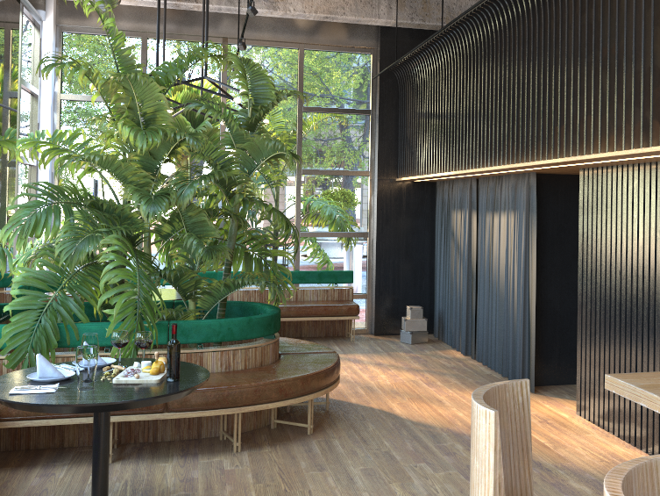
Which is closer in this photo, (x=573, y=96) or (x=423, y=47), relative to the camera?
(x=573, y=96)

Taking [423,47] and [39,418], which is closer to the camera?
[39,418]

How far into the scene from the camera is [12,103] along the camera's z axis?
6408mm

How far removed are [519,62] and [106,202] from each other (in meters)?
3.48

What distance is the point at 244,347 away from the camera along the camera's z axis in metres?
5.94

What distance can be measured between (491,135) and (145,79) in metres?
2.98

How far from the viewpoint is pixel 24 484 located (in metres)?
4.97

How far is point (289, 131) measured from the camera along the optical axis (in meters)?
10.2

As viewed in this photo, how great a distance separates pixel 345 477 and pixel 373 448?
607 mm

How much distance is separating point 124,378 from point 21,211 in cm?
206

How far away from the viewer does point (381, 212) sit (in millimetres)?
10178

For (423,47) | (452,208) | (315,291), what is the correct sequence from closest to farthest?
1. (423,47)
2. (452,208)
3. (315,291)

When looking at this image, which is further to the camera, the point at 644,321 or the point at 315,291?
the point at 315,291

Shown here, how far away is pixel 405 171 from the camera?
388 inches

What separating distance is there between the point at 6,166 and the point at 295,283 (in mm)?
4468

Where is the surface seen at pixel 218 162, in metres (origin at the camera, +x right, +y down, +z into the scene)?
(-0.90, -0.70, 6.44)

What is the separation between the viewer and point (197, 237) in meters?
6.32

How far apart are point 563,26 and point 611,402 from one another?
283 cm

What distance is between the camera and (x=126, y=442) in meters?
5.74

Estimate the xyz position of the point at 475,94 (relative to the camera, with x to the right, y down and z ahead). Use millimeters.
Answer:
(1379, -1461, 7250)

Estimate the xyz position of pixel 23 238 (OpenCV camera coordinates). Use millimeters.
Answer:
(-2096, -77, 5634)

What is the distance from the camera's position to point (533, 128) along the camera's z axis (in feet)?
19.6

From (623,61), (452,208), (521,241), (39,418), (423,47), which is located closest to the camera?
(623,61)
